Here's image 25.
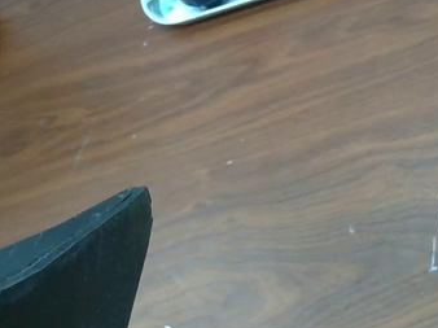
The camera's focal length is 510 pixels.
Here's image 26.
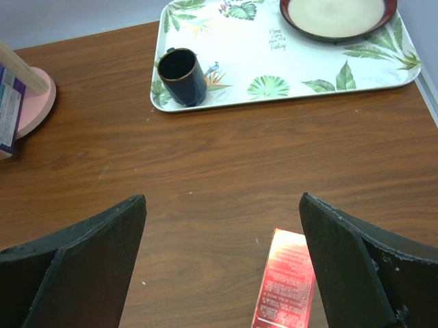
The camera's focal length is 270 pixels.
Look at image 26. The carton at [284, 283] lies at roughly 0.299m from the camera.
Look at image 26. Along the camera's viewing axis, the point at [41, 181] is 0.461m out.
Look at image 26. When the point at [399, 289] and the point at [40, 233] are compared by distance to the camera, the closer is the point at [399, 289].
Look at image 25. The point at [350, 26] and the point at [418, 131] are 0.114m apart.
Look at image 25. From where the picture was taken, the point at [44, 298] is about 0.098m away.
